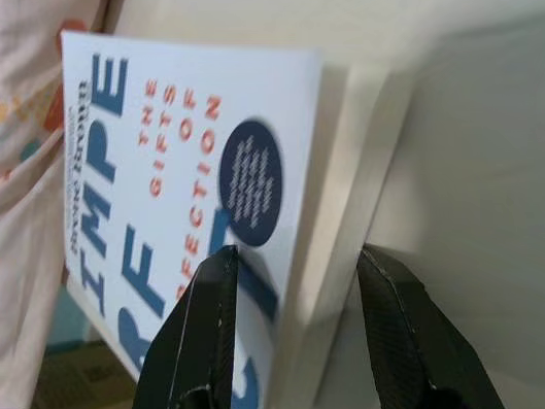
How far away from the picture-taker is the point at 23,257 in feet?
0.90

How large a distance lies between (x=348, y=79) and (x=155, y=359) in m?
0.07

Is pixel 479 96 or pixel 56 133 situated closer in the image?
pixel 479 96

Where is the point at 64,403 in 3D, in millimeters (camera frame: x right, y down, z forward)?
(-403, 385, 796)

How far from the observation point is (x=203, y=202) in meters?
0.12

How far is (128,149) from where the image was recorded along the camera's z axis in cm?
17.0

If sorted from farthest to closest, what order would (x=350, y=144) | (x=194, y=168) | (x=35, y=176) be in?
(x=35, y=176), (x=194, y=168), (x=350, y=144)

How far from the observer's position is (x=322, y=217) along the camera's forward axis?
9.8cm

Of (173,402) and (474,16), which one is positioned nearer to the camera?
(173,402)

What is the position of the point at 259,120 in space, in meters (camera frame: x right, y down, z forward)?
(-0.003, -0.020, 0.099)

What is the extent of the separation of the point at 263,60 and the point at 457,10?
0.05 meters

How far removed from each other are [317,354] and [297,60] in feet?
0.24

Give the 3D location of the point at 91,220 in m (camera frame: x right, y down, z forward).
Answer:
(-0.093, 0.008, 0.212)

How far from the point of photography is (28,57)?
25.1 cm

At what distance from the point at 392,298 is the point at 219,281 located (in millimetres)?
35

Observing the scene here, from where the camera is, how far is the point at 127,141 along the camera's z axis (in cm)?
17.0

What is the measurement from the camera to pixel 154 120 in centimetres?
15.0

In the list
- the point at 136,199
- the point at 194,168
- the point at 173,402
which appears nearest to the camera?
the point at 173,402

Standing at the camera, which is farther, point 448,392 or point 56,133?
point 56,133

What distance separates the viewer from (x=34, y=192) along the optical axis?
10.90 inches

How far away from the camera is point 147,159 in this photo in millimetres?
156

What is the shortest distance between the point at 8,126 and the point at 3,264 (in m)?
0.09

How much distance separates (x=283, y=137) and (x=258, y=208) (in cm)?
1.9
